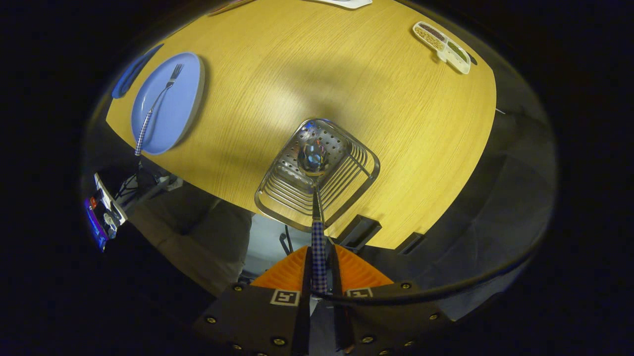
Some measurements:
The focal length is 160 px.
### What's the distance to the spot at (442, 194) from the camera position?
The camera is separated from the spot at (442, 194) by 26.4 cm.

### Which is the far one, the spot at (281, 155) or the spot at (291, 238)?
For the spot at (281, 155) versus the spot at (291, 238), the deeper object is the spot at (291, 238).

### what's the real distance the spot at (442, 194) to the spot at (432, 82)
A straight line from the spot at (442, 194) to the spot at (432, 82) would be 24.6 cm long.

### need distance the spot at (357, 80) to the spot at (291, 238)
Straight-line distance, the spot at (357, 80) to the spot at (291, 238): 125.0 cm.

